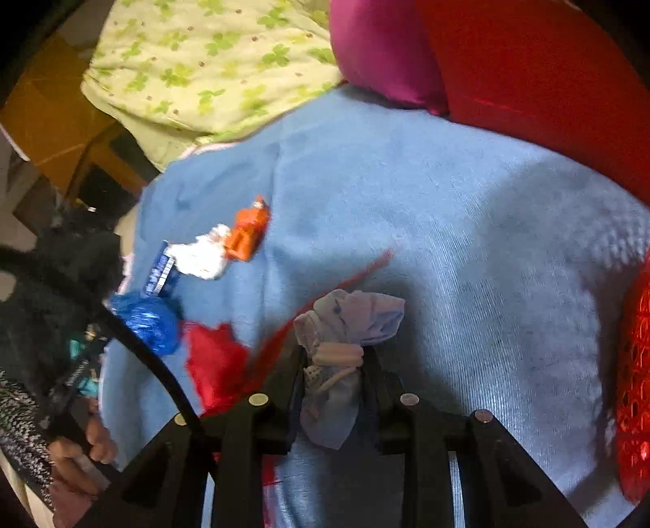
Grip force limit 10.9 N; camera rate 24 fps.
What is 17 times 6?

102

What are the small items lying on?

A blue blanket

Say the depth of the pale grey-blue rag at (349, 321).

11.1 cm

How far does pixel (233, 266) sit from the pale grey-blue rag at (349, 321)?

15.7 cm

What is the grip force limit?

10.9 N

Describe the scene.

A black gripper holds a pale, crumpled cloth above a blue blanket. Small crumpled items in orange, white, blue and red lie nearby, with red and magenta cushions and a clover-print fabric at the top. Part of a person's hand shows at the lower left.

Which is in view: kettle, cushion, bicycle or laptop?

Cushion

